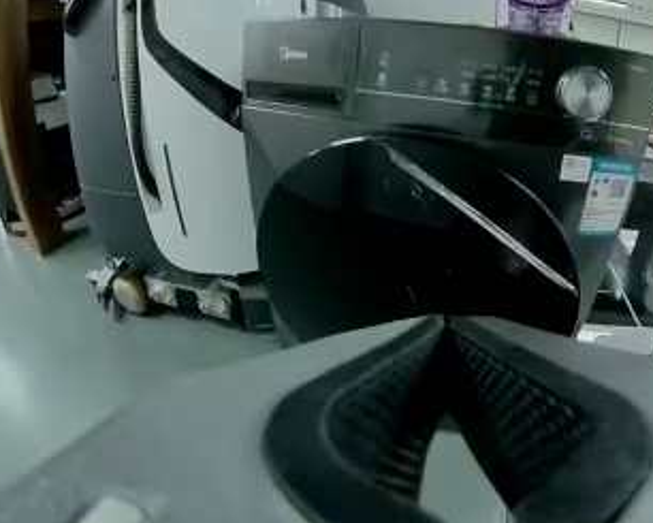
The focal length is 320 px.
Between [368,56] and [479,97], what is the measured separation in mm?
150

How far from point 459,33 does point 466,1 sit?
1.327 meters

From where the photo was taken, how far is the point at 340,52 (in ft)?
1.183

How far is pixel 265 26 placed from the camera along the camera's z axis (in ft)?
1.311

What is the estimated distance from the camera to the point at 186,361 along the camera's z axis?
1.005 m

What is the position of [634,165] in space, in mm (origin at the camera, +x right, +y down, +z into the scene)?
(370, -97, 262)

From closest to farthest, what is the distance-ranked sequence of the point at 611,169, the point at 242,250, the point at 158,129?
1. the point at 611,169
2. the point at 158,129
3. the point at 242,250

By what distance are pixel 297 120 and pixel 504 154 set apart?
0.954ft

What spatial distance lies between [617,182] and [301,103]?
445 mm

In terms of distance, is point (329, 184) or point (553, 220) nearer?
point (553, 220)

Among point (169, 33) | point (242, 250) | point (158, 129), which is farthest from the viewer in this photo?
point (242, 250)

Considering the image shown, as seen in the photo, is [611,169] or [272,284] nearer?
[611,169]

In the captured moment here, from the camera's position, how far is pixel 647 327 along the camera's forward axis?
809 mm

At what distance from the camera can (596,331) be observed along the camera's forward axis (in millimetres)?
946

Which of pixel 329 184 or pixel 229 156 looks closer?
pixel 329 184

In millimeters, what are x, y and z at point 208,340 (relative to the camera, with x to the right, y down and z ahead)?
(-366, 247, 1067)

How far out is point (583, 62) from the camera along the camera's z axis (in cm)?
22.9

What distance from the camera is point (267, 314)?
0.965m

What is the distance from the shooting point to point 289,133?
18.12 inches

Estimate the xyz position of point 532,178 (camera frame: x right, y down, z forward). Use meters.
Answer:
(0.245, -0.092, 0.326)

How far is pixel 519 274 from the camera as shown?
0.355m

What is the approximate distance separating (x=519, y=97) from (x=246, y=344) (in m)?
0.986

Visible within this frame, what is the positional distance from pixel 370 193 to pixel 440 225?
96mm
